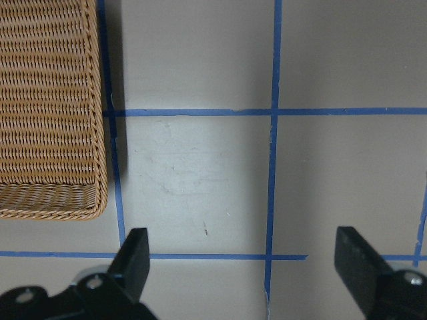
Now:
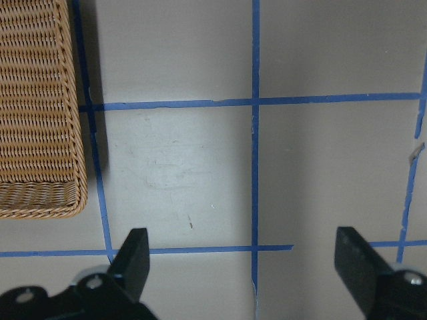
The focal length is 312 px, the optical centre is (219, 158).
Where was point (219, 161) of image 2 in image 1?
[236, 169]
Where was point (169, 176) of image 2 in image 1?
[186, 182]
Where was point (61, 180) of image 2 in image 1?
[80, 183]
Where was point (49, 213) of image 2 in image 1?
[68, 215]
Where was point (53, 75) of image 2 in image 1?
[78, 81]
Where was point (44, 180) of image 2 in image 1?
[63, 182]
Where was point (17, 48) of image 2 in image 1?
[43, 54]
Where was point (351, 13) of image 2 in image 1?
[372, 27]
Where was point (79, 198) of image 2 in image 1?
[99, 201]
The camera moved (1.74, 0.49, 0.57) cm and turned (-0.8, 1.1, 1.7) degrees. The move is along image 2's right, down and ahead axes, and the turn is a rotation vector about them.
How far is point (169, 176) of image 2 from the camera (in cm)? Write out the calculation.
Same point in image 1: (186, 182)
Lens distortion: small
Without the rotation = (186, 182) rotated by (0.8, -1.1, -1.7) degrees = (181, 179)
Disparity in x = 181 - 169 = 12 px
Pixels from centre = 181 - 219 = -38 px
Depth = (focal length * move right - pixels from centre * move ahead) / disparity = (312 * 1.74 - (-38) * 0.57) / 12 = (542.88 - (-21.66)) / 12 = 564.54 / 12 = 47.0 cm
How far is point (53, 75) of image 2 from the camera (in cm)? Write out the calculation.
Same point in image 1: (78, 81)
Lens distortion: small
Without the rotation = (78, 81) rotated by (0.8, -1.1, -1.7) degrees = (68, 80)
Disparity in x = 68 - 53 = 15 px
Pixels from centre = 68 - 219 = -151 px
Depth = (focal length * move right - pixels from centre * move ahead) / disparity = (312 * 1.74 - (-151) * 0.57) / 15 = (542.88 - (-86.07)) / 15 = 628.95 / 15 = 41.9 cm
